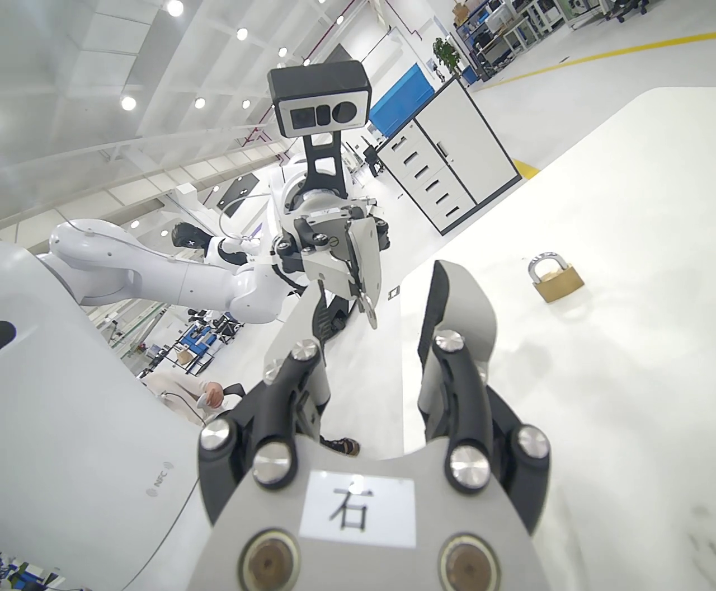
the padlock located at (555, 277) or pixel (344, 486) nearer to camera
Pixel (344, 486).
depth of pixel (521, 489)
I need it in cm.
6.5 centimeters.
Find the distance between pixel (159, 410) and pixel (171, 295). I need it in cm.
22.9 centimeters.
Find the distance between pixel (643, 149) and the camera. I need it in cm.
34.3 centimeters.
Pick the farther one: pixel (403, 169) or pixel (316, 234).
Pixel (403, 169).
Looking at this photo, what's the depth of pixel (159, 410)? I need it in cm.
35.5 centimeters.
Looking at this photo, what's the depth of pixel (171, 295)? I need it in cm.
50.3 centimeters.
